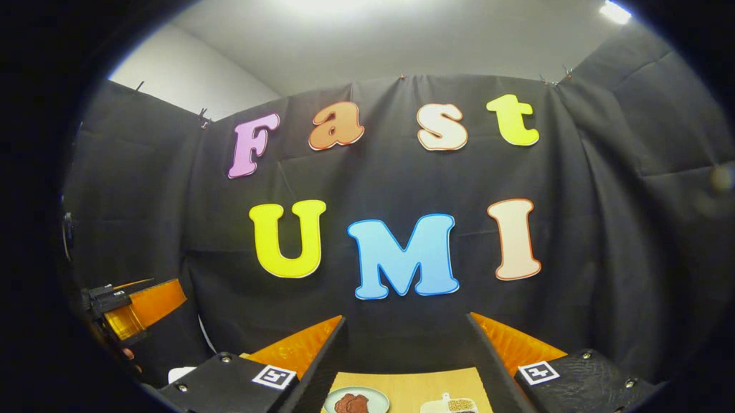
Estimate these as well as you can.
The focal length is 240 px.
What distance separates the spot at pixel (552, 353) from the camera?
[a] 6.0 cm
[b] 10.3 cm
[c] 17.6 cm

[a] 6.0 cm

Give the depth of the spot at pixel (431, 206) relative to the camera.
[a] 39.8 cm
[b] 18.9 cm
[c] 175.9 cm
[d] 83.6 cm

[d] 83.6 cm

Please estimate how far the spot at pixel (504, 385) lies from the spot at pixel (551, 190).
[a] 103.2 cm
[b] 60.5 cm

[a] 103.2 cm

Please compare the spot at pixel (504, 385) and the spot at pixel (285, 205) and say which is nearer to the camera.
[a] the spot at pixel (285, 205)
[b] the spot at pixel (504, 385)

[b] the spot at pixel (504, 385)

At what distance from the camera does the spot at pixel (402, 335) appear?
[a] 38.7 cm
[b] 72.5 cm
[c] 20.6 cm
[d] 136.1 cm

[b] 72.5 cm

So how far away from us is the spot at pixel (551, 190) in this picture?
[a] 144.6 cm
[b] 39.8 cm
[c] 75.9 cm
[d] 275.7 cm

[c] 75.9 cm

